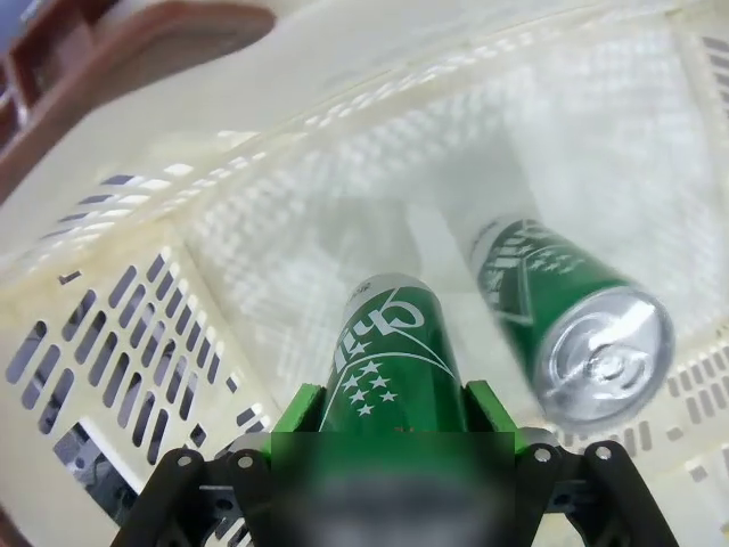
Find the distance between the surface at x=635, y=73 and the surface at x=199, y=294.
1: 527 millimetres
2: 304 millimetres
3: 913 millimetres
4: 1580 millimetres
2
Is the surface at x=213, y=409 in excess of 90 millimetres from the lens?
1: No
2: Yes
2
How far does the surface at x=265, y=280 lie from the point of view of this shot?
1: 254 millimetres
2: 135 millimetres
1
nearer the camera? the surface at x=199, y=294 or the surface at x=581, y=490
1: the surface at x=199, y=294
2: the surface at x=581, y=490
2
So how far away from us is the surface at x=564, y=24 in this picture?
1: 173 millimetres
2: 752 millimetres
3: 361 millimetres
4: 83 millimetres
1
